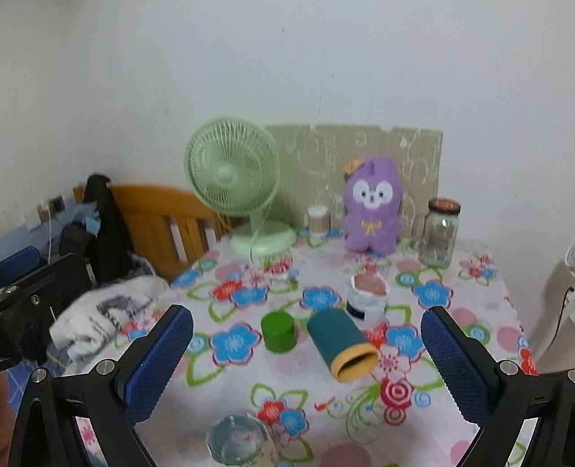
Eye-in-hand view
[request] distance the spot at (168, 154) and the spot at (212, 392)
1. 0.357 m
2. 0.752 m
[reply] 2
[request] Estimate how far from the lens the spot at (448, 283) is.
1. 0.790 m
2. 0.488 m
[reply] 2
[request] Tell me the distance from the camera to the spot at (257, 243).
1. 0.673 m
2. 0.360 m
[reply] 1
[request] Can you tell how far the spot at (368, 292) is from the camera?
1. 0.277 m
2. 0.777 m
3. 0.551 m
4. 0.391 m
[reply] 4
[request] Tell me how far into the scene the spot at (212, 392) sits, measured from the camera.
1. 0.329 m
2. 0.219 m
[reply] 1
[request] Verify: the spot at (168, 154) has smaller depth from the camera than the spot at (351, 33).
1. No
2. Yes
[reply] 1
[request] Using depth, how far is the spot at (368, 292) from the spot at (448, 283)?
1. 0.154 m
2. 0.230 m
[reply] 2
